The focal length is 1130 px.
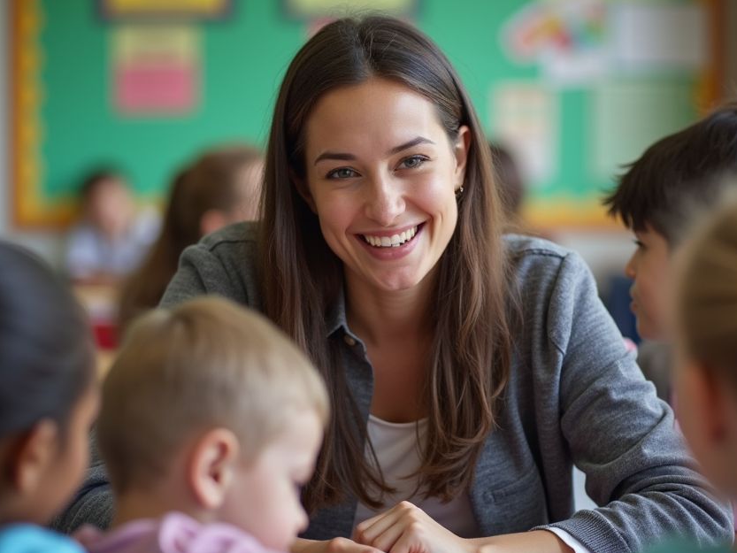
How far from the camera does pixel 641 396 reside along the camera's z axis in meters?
1.56

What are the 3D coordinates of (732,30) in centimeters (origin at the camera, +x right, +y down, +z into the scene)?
(180, -122, 558)

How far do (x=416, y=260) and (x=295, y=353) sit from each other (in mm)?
596

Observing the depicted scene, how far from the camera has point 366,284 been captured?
174 cm

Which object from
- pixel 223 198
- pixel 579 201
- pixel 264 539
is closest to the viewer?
pixel 264 539

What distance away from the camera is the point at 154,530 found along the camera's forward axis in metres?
0.97

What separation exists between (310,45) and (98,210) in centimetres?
445

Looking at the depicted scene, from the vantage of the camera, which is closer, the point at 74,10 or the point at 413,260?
the point at 413,260

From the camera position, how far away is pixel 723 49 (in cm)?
564

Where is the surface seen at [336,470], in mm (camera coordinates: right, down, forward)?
(-45, 276, 1615)

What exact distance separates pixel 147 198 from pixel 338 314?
463cm

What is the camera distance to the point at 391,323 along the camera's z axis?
1.74 m

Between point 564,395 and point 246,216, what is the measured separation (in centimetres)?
137

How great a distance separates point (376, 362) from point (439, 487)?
0.22 metres

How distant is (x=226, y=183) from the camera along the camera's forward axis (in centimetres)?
279

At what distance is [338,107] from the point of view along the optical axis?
1579 mm

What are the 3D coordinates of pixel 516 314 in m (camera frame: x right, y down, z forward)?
(0.22, 0.06, 1.67)

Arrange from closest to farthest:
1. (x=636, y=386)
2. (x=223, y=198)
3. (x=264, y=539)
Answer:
1. (x=264, y=539)
2. (x=636, y=386)
3. (x=223, y=198)

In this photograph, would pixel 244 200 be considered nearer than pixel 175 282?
No

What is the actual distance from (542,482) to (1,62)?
5230 millimetres

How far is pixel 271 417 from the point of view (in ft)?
3.34

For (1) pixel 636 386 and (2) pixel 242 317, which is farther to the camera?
(1) pixel 636 386

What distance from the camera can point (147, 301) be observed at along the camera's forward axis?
2567 millimetres
